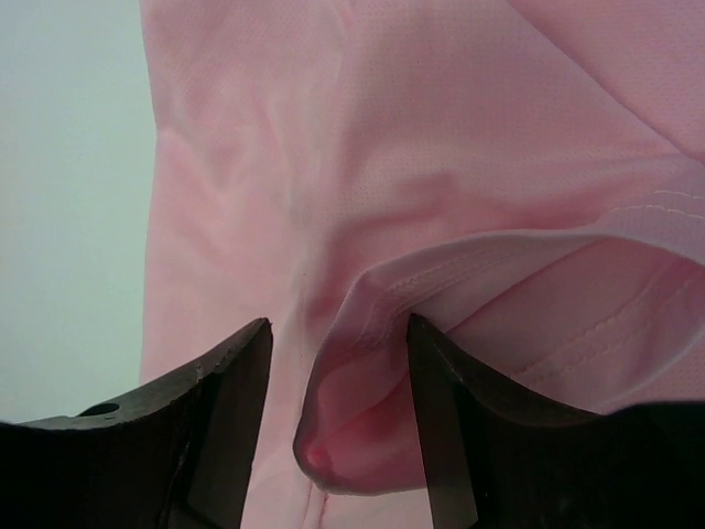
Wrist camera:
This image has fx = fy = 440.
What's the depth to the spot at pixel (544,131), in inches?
~5.0 in
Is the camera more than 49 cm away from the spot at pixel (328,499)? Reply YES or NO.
NO
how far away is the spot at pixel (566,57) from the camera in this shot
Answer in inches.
~4.5 in
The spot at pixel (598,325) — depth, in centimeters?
~13.5 cm
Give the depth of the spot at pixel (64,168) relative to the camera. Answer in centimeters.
~24.8 cm
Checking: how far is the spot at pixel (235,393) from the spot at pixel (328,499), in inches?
~5.1 in
